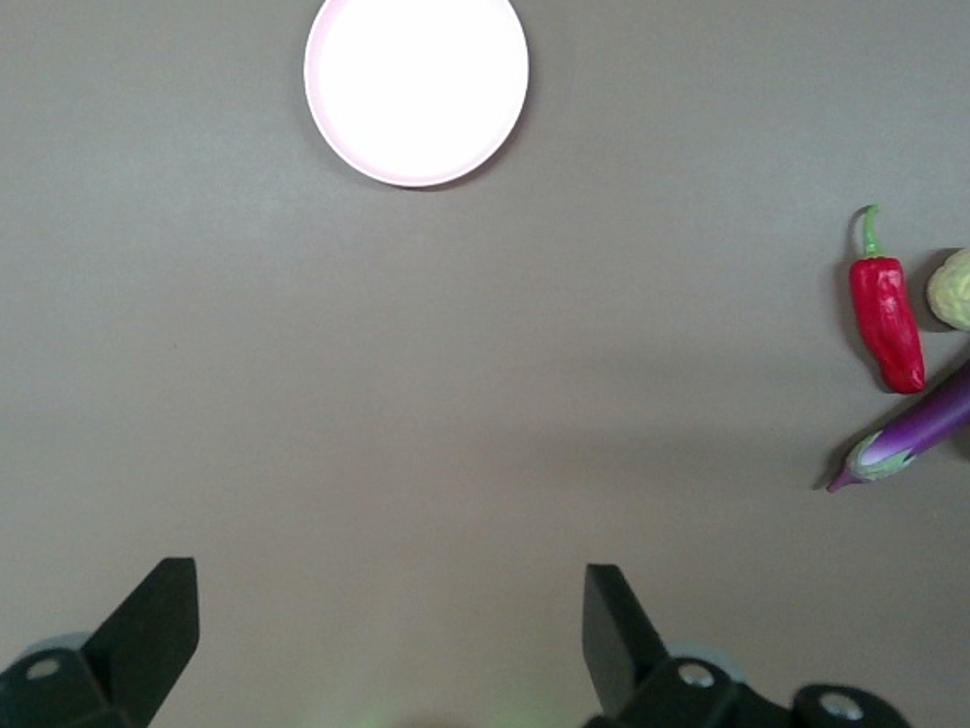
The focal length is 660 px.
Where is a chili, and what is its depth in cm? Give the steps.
Location: (889, 318)
Endpoints: (856, 210), (905, 394)
Size in the image = √((905 - 856)² + (394 - 210)²) = 190 px
Physical size ≈ 17.4 cm
Distance from the camera = focal length × physical size / size in the image = 660 × 17.4 / 190 = 60.4 cm
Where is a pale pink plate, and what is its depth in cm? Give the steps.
Location: (416, 70)
Endpoints: (304, 69), (528, 69)
Size in the image = 528 - 304 = 224 px
Physical size ≈ 19.8 cm
Distance from the camera = focal length × physical size / size in the image = 660 × 19.8 / 224 = 58.3 cm
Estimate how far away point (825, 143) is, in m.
0.590
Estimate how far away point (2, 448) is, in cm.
68.0
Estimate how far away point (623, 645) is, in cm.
11.8
